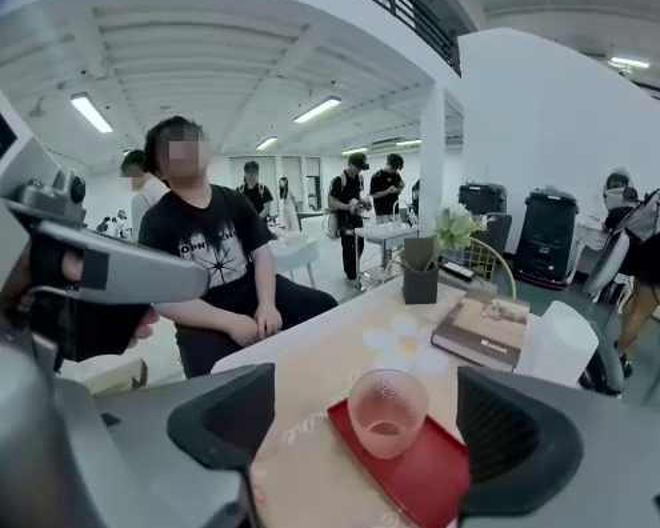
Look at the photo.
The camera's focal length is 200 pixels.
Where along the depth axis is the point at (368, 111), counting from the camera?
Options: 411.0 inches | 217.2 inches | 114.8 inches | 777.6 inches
114.8 inches
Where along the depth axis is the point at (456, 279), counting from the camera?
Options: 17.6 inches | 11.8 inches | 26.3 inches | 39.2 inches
26.3 inches
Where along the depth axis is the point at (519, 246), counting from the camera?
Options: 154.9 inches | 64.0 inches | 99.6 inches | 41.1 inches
64.0 inches
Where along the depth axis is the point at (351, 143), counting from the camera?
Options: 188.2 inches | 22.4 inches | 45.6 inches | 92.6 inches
188.2 inches
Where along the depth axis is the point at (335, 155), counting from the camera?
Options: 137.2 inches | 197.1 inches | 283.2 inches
197.1 inches
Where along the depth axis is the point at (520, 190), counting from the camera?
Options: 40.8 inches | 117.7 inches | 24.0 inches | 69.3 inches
69.3 inches
